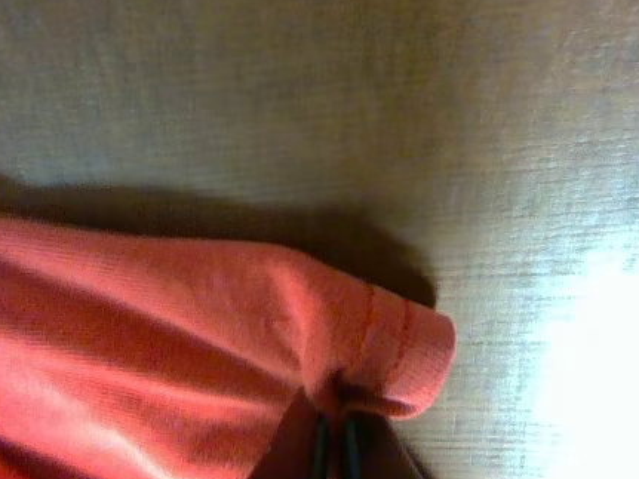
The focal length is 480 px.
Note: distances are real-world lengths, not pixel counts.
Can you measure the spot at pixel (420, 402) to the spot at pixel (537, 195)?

Estimated: 4.3 cm.

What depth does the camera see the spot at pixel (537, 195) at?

It's about 7.5 cm away.

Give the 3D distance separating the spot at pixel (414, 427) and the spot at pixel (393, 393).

The distance is about 1.9 cm.

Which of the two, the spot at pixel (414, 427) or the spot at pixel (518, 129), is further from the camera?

The spot at pixel (414, 427).

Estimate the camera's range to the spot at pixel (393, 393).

I'd estimate 8.7 cm.

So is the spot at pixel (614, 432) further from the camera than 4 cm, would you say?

Yes

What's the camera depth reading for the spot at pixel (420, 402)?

I'd say 8.9 cm.

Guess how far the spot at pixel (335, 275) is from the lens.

8.5 cm or so.

